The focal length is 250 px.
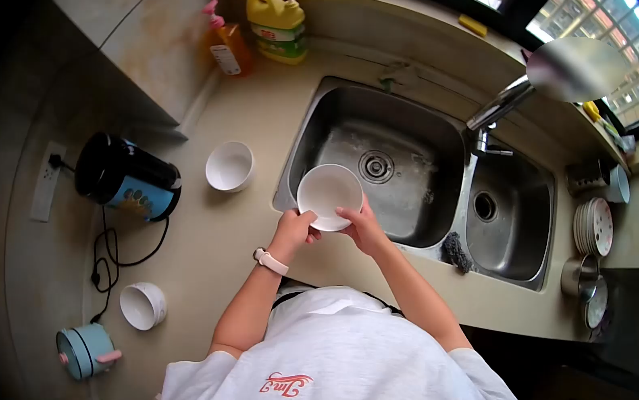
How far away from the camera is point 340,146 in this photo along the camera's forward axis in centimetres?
76.3

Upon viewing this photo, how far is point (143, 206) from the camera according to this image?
1.460 ft

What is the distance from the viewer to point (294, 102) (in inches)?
23.64

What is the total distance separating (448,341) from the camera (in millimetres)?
298

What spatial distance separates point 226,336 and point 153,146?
65.1 cm

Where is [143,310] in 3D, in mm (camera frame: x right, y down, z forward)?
(-418, 238, 421)

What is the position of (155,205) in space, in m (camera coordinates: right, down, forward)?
(-0.385, 0.001, 0.484)

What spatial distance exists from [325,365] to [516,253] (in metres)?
0.845

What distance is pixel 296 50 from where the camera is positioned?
55.3cm

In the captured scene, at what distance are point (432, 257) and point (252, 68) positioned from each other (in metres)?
0.679

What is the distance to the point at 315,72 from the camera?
612mm

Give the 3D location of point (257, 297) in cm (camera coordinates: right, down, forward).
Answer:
(-9.6, 14.3, 34.3)

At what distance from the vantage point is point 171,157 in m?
0.635

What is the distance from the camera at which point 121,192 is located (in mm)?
372

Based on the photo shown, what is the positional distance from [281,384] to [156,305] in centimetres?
44.4

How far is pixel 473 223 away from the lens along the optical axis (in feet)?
2.352

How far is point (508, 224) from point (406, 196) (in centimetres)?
41.3
